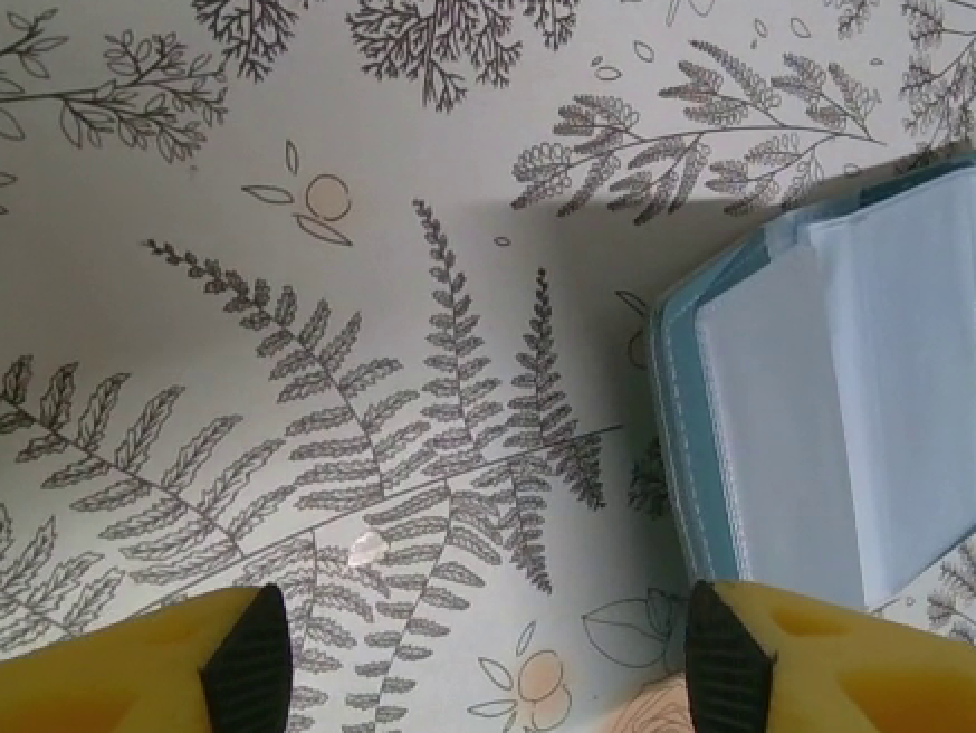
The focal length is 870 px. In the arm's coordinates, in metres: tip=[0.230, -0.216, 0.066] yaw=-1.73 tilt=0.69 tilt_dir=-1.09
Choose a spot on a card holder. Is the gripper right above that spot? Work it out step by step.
Card holder: at (856, 381)
Going straight down, the gripper lands at: (302, 506)
Error right in the picture ~ 0.128 m
Error up in the picture ~ 0.009 m
Picture right, in the arm's axes = (cos(yaw), sin(yaw)) = (cos(-1.73), sin(-1.73)) = (-0.159, -0.987)
Picture up, in the arm's axes = (-sin(yaw), cos(yaw)) = (0.987, -0.159)
Move = error right * picture right + error up * picture up = 0.128 * (-0.159, -0.987) + 0.009 * (0.987, -0.159) = (-0.011, -0.128) m
New position = tip + move = (0.230, -0.216) + (-0.011, -0.128) = (0.219, -0.344) m
Length of the move = sqrt((-0.011)**2 + (-0.128)**2) = 0.128 m
Lined up (within 0.02 m)? 0.128 >= 0.02, so no
